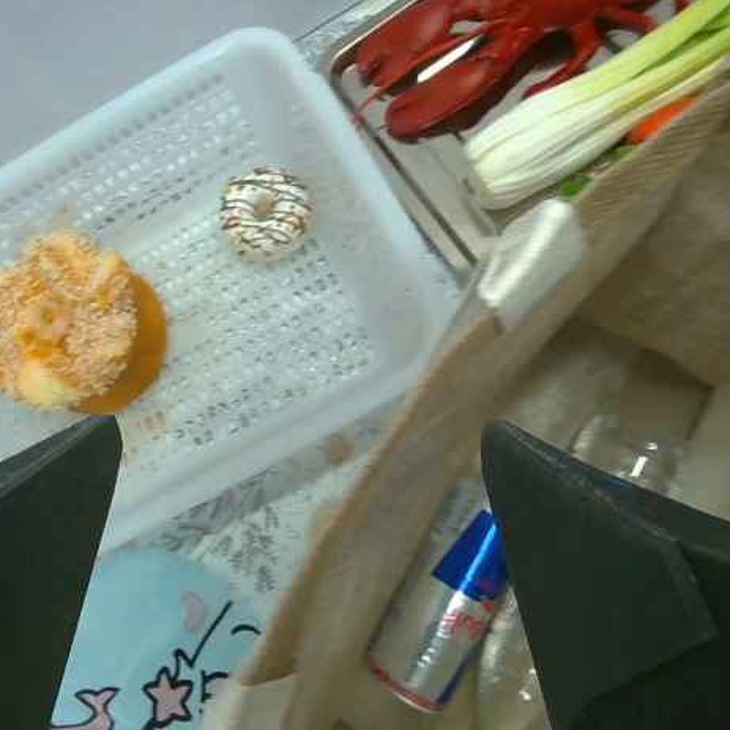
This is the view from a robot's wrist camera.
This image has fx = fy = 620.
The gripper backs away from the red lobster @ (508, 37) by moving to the left.
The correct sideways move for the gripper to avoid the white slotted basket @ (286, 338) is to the right.
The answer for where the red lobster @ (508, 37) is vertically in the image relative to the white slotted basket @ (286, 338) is up.
